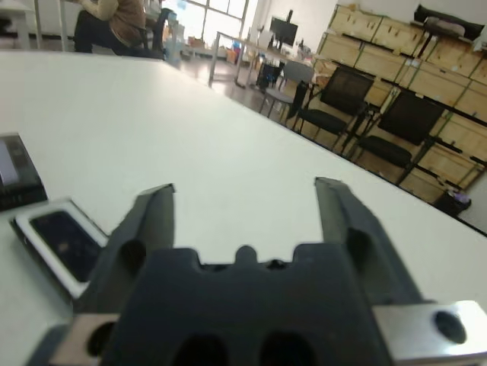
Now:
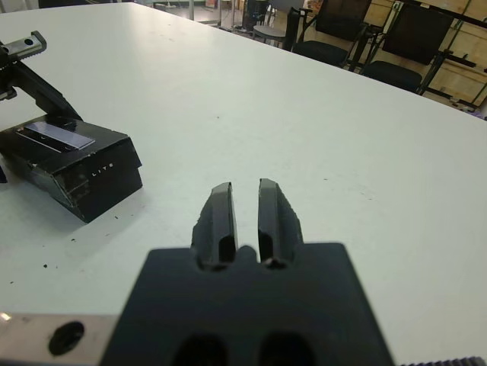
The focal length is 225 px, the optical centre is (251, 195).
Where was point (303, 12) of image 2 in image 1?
[311, 85]
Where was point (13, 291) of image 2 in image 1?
out of view
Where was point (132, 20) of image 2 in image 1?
[158, 81]
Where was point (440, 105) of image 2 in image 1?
[423, 205]
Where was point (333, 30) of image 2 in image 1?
[335, 104]
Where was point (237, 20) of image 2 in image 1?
[253, 78]
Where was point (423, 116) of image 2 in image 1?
[407, 217]
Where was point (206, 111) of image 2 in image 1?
[210, 193]
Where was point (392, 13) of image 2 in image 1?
[389, 97]
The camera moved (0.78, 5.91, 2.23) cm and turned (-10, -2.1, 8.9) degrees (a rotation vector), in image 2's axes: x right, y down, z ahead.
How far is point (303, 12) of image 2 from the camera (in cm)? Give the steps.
In image 1: (311, 85)
Lens distortion: small
Without the rotation = (311, 85) rotated by (10, 2.1, -8.9) degrees = (304, 20)
Shift in y = 20 − 12 = 8 px, too small to triangulate
Estimated depth ≈ 195.0 cm
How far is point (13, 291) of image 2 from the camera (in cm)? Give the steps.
In image 1: out of view, so can't triangulate
Estimated depth ≈ 12.2 cm
